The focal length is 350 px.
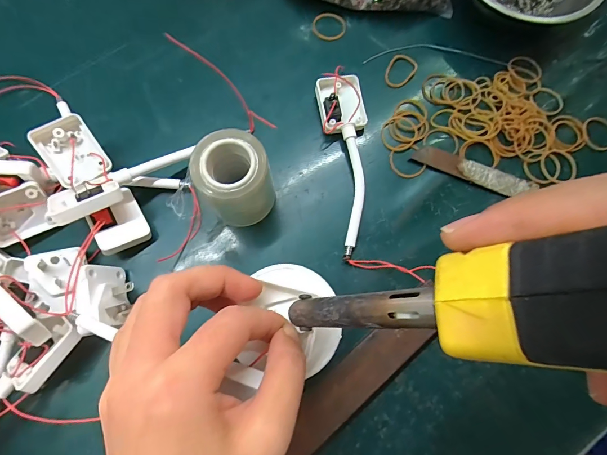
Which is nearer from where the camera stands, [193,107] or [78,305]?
[78,305]

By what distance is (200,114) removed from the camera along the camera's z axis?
1.042 ft

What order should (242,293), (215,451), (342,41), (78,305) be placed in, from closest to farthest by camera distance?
(215,451) < (242,293) < (78,305) < (342,41)

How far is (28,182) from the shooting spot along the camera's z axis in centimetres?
26.6

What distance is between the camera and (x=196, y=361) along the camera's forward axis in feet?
0.440

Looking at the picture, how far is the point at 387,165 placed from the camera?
11.95 inches

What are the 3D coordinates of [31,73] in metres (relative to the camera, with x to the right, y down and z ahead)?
(-0.251, -0.142, 0.324)

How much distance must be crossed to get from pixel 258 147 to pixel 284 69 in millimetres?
135

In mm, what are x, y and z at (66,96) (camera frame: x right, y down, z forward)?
(-215, -119, 318)

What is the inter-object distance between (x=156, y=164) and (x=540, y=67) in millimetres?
357

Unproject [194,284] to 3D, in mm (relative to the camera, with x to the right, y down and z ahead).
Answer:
(-51, 27, 166)

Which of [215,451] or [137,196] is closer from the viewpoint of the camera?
[215,451]

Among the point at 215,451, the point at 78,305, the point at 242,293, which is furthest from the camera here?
the point at 78,305

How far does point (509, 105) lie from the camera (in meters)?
0.307

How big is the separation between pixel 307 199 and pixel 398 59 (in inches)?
6.39

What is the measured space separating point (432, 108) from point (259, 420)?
0.289 meters

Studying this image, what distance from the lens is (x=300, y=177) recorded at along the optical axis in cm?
29.9

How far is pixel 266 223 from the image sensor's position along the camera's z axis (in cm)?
28.9

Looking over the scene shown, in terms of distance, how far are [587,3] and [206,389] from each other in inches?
17.19

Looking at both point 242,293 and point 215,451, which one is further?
point 242,293

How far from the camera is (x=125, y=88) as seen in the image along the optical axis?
322 mm

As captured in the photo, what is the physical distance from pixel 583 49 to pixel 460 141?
0.166 m

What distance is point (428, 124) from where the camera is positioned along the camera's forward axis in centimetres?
31.2
